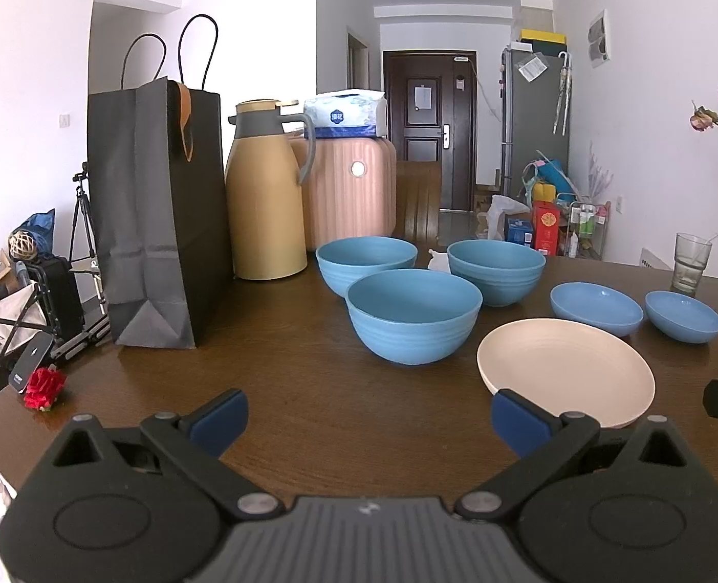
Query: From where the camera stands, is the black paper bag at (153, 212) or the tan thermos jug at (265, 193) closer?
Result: the black paper bag
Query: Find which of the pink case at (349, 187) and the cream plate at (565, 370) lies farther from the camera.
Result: the pink case
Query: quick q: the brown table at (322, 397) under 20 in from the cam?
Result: yes
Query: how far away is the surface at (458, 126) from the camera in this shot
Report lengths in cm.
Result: about 450.0 cm
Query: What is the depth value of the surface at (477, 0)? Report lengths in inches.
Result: about 129.7 in
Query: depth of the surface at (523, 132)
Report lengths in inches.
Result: about 109.6 in
